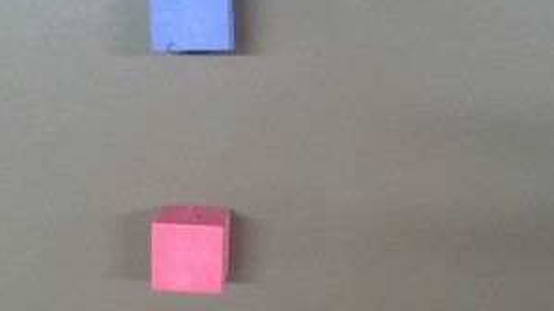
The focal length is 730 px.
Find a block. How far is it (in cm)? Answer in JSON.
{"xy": [188, 240], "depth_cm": 60.2}
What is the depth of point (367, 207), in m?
0.652
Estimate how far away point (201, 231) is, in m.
0.600
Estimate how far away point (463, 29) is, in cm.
62.2
